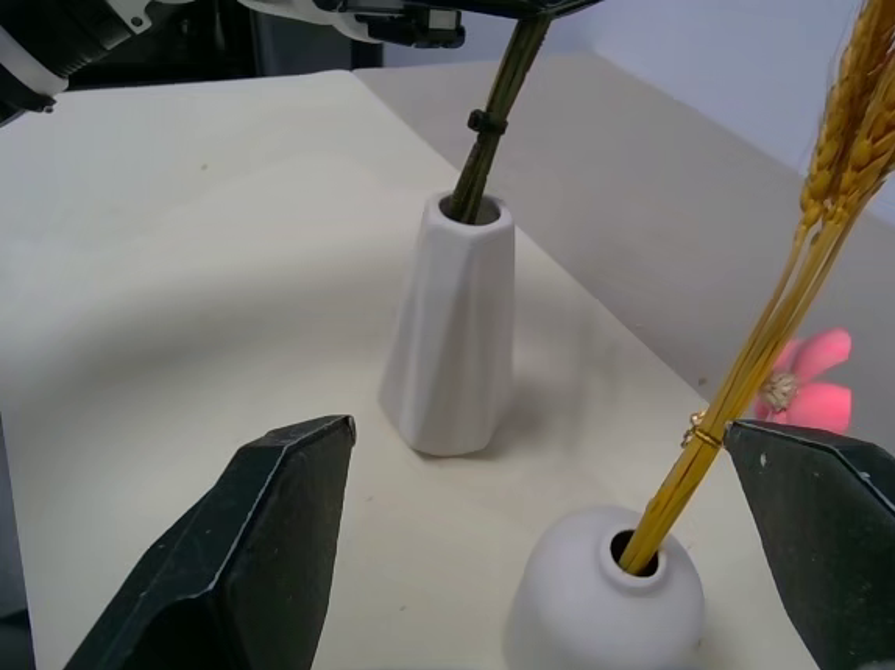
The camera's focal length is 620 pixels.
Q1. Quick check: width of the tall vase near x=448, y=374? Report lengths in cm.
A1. 5.9

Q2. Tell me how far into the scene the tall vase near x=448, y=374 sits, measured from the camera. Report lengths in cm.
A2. 31.5

